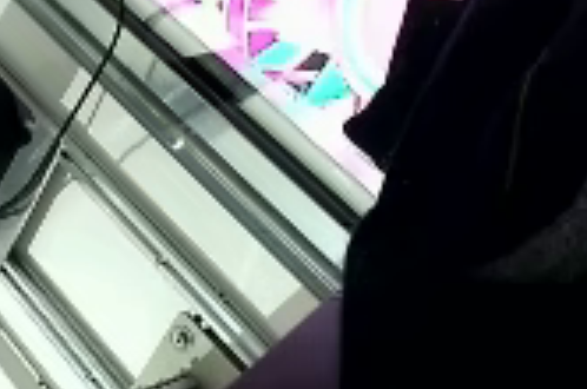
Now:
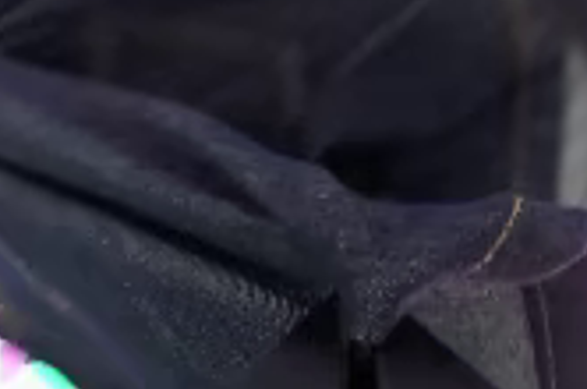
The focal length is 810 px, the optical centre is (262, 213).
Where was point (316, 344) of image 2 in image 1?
on the gripper
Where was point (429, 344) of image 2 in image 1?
on the gripper
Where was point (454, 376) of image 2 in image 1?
on the gripper
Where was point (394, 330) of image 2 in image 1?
on the gripper
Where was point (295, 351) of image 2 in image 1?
on the gripper
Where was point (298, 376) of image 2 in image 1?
on the gripper
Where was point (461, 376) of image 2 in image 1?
on the gripper
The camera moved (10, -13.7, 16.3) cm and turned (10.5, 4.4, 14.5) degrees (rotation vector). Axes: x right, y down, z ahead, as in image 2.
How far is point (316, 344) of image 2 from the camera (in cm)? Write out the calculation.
Match in image 1: it moves with the camera, so can't triangulate
Depth by eye: about 13.6 cm
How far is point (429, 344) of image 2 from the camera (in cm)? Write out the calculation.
Match in image 1: it moves with the camera, so can't triangulate
Depth by eye: about 13.6 cm
